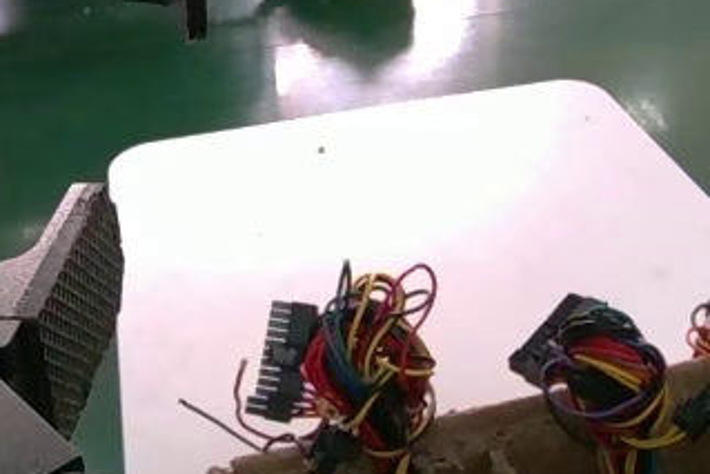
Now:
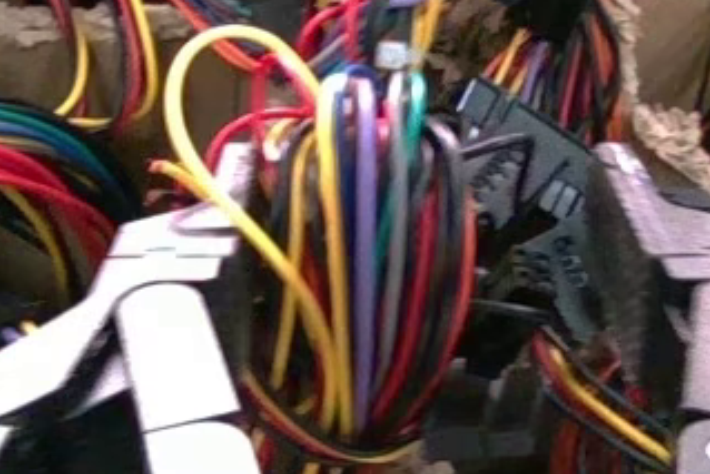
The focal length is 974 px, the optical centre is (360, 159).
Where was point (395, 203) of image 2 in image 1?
out of view
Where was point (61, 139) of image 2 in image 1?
out of view
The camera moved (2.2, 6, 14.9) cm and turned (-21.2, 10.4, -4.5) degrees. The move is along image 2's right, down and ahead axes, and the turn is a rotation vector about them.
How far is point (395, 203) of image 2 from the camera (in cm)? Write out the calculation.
In image 1: out of view, so can't triangulate
Estimated depth ~ 13.9 cm
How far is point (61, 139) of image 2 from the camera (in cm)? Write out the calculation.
In image 1: out of view, so can't triangulate
Estimated depth ~ 18.4 cm
